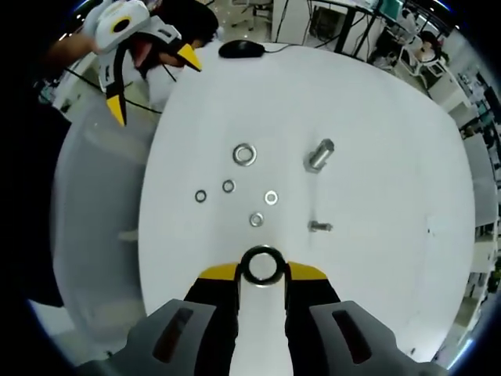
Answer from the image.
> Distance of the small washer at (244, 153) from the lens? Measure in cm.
Its depth is about 24.4 cm.
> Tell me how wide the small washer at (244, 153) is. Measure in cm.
Probably around 3.5 cm.
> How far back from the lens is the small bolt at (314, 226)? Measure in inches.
Depth: 8.1 in.
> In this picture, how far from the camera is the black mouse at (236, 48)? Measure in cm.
The depth is 27.3 cm.
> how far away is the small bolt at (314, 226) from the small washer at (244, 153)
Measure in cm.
14.5 cm or so.
